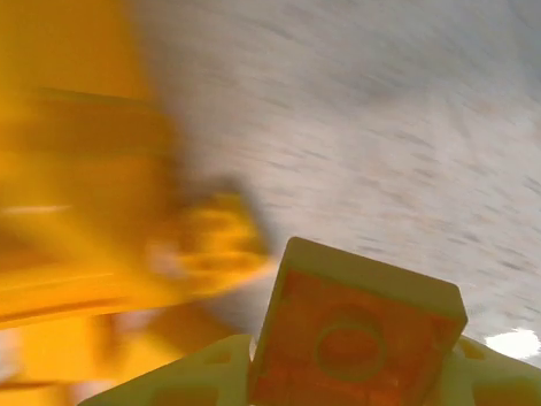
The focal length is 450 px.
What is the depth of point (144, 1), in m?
0.164
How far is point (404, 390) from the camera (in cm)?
7.6
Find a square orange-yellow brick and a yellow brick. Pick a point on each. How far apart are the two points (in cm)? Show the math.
Square orange-yellow brick: pixel (358, 334), depth ≈ 7.4 cm
Yellow brick: pixel (185, 328), depth ≈ 17.0 cm
Gap across the image ≈ 6.7 cm
Depth gap = 17.0 − 7.4 = 9.6 cm
Straight-line distance = √(gap across the image² + depth gap²) = √(6.7² + 9.6²) = 11.7 cm
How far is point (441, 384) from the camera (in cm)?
7.0
